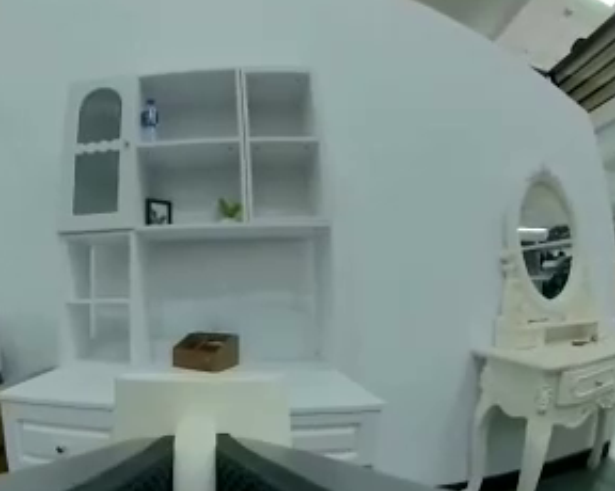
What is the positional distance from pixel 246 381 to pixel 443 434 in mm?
1663

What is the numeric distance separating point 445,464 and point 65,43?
2.95 m

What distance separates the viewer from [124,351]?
3.691 ft

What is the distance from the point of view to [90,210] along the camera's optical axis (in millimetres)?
964

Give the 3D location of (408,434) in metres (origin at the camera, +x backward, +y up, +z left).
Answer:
(-1.366, -0.823, -0.500)

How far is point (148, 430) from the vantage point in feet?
0.33

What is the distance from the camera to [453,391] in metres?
1.44

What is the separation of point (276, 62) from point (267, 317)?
1.19 metres

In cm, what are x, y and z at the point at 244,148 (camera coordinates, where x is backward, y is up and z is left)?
(-115.0, 35.7, 21.5)

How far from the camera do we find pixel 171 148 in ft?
3.66

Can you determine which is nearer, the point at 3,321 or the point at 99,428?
the point at 99,428

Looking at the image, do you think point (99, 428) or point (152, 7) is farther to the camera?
point (152, 7)

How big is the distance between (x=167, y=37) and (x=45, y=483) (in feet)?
6.20

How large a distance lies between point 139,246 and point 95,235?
0.559 ft

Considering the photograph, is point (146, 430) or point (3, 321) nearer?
point (146, 430)

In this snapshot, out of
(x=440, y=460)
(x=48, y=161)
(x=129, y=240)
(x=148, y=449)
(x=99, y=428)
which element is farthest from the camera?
(x=440, y=460)

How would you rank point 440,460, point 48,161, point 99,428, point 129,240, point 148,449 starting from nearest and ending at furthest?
point 148,449
point 99,428
point 129,240
point 48,161
point 440,460

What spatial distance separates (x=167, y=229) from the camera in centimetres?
105.5

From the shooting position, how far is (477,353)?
1466 mm

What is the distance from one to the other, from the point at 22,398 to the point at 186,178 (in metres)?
1.05

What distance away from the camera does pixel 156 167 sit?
4.104 feet

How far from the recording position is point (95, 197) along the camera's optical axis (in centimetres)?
97.5

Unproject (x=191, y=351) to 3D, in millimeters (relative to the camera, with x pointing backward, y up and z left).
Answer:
(-1031, -371, 391)
